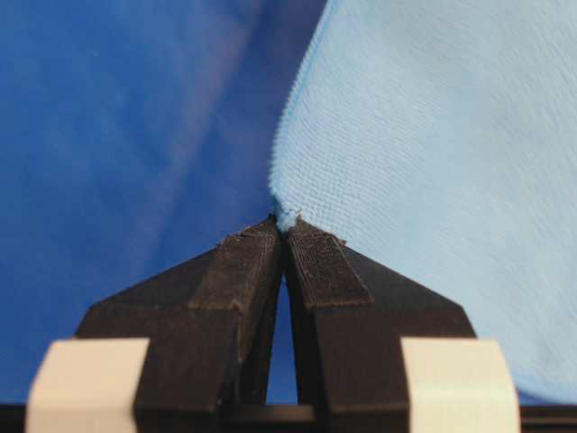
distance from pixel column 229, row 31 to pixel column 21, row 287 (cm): 13.8
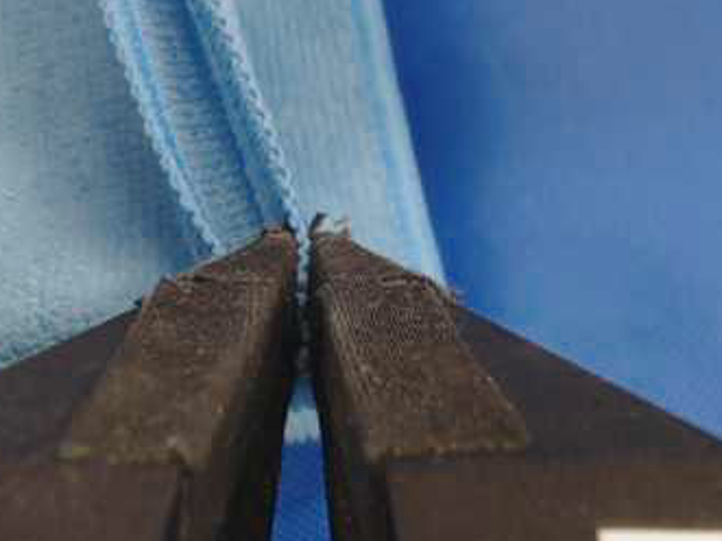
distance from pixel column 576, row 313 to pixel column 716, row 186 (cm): 3.0
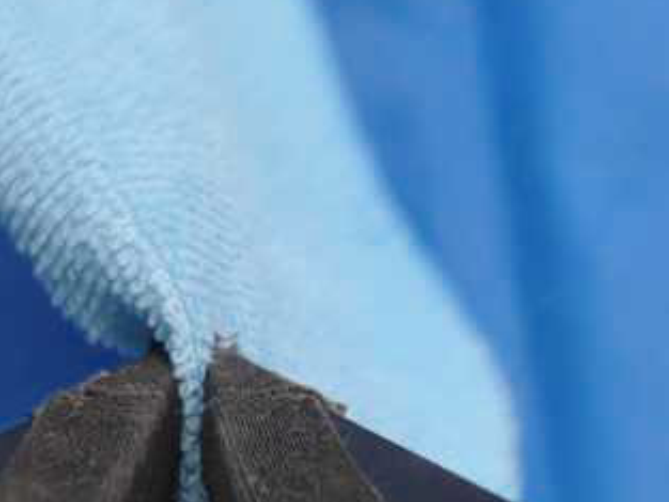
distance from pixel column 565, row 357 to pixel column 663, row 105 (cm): 6.3
